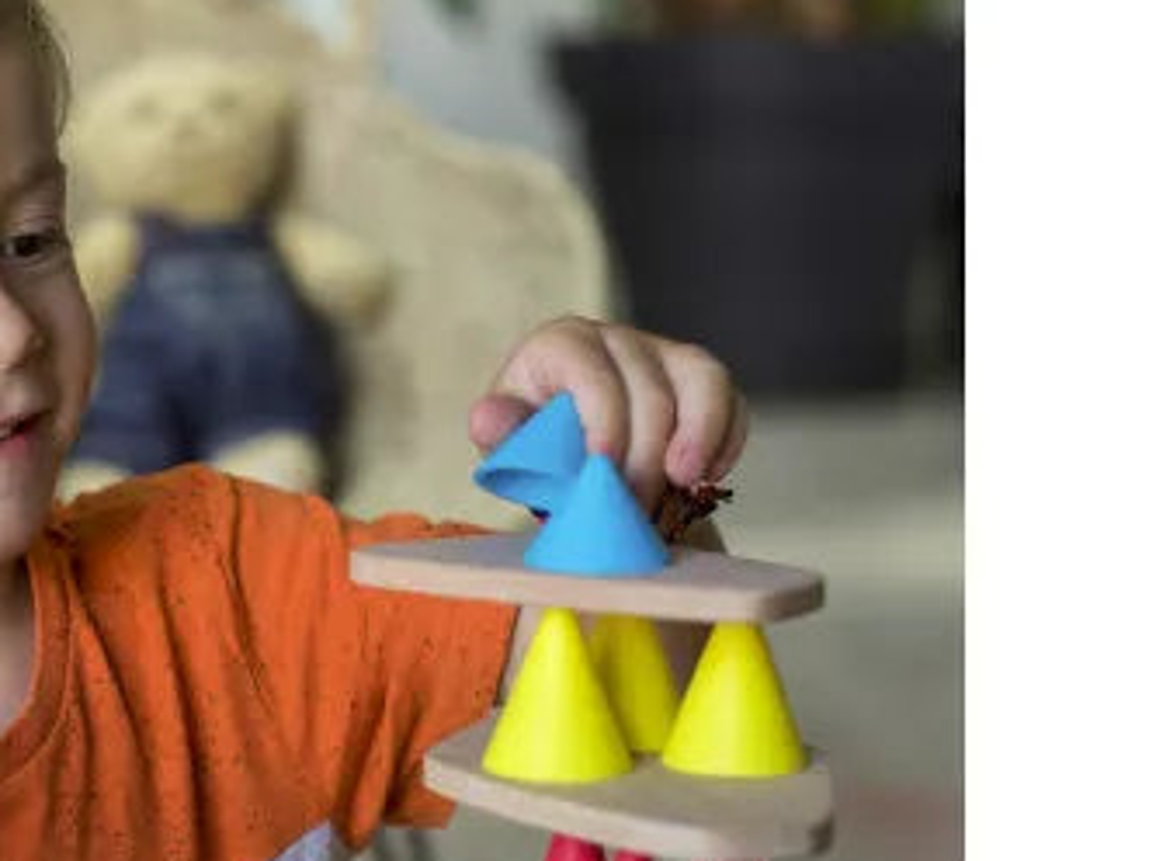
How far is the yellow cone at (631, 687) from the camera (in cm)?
75.8
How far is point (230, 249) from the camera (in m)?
2.182
